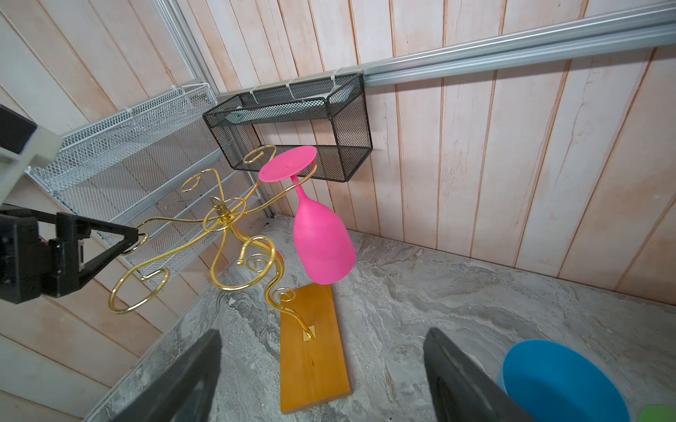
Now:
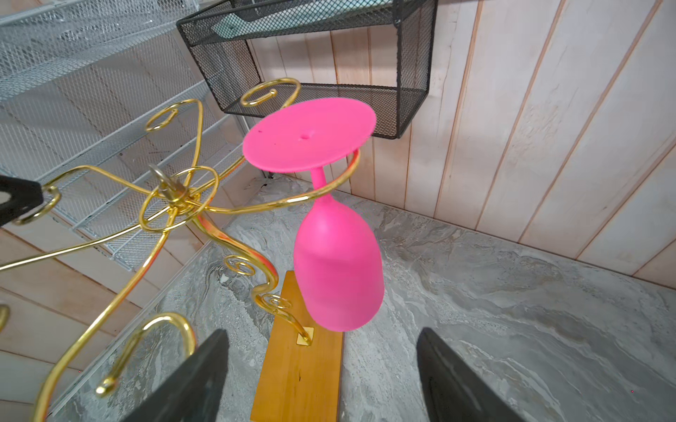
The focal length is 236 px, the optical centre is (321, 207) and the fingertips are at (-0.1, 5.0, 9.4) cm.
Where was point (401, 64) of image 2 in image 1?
[336, 130]
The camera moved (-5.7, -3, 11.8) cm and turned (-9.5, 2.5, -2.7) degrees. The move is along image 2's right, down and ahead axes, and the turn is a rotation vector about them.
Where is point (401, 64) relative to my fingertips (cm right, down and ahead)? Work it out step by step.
In image 1: (336, 130)
Lens distortion: small
With the camera's turn undone = (336, 130) rotated by (9.5, -2.5, 2.7) degrees = (331, 85)
Parallax in x = 331 − 401 = -70 px
Pixels from centre = 331 − 321 = 10 px
Depth = (focal length × move right − pixels from centre × move ahead) ÷ parallax = (236 × (-5.7) − 10 × 11.8) ÷ (-70) = (-1345.2 − 118) ÷ (-70) = -1463.2 ÷ (-70) = 20.9 cm
Right of the camera ≈ 7.1 cm
Down from the camera ≈ -11.9 cm
Offset = (right, down, depth) − fingertips = (7.1, -11.9, 20.9) − (-0.1, 5.0, 9.4) = (7.2, -16.9, 11.5) cm
If I closed now, would that point be between the fingertips? no
